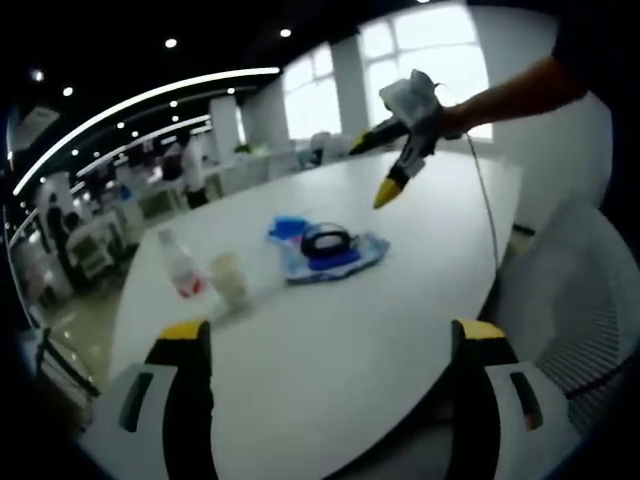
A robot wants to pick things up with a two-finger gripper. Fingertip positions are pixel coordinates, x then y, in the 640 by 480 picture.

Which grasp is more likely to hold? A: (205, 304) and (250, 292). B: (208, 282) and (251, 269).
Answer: B

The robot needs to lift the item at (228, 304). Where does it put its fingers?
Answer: [[208, 279], [251, 274]]

